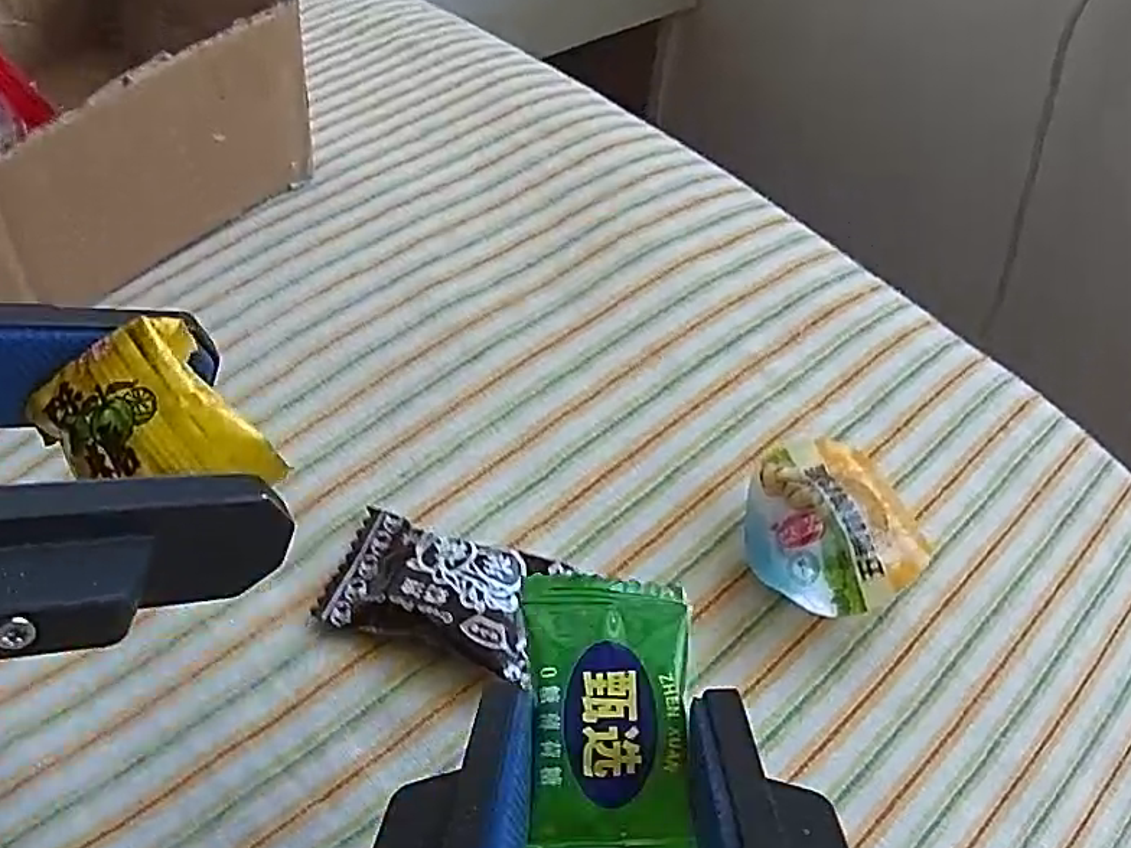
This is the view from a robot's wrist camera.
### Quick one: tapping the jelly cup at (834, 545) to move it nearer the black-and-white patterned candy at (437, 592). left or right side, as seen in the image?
right

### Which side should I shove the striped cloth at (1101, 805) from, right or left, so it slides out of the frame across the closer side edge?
left

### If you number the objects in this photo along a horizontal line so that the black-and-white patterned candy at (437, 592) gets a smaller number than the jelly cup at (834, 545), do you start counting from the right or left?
left

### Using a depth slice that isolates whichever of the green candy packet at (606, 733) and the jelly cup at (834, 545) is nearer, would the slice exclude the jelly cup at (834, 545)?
yes

